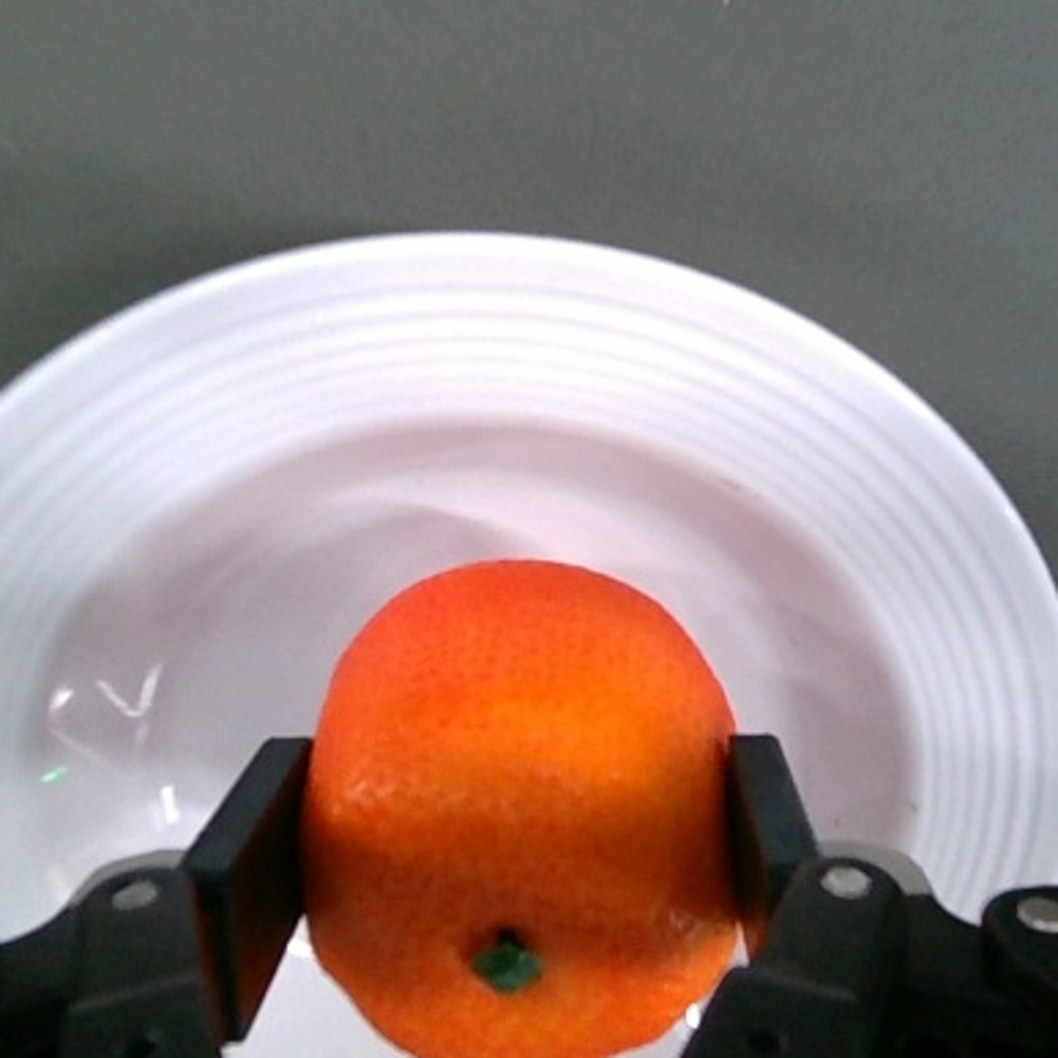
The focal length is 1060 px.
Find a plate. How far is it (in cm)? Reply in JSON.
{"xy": [118, 589], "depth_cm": 17.8}
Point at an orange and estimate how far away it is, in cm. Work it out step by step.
Location: (518, 895)
Edge pixels: (304, 820), (722, 814)
Span in pixels = √((722 - 304)² + (820 - 814)²) = 418 px
Real span ≈ 5.5 cm
Distance from the camera = focal length · real span / span in pixels = 1060 · 5.5 / 418 = 13.9 cm
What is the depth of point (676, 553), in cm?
19.4
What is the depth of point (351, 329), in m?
0.160
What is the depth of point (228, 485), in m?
0.171
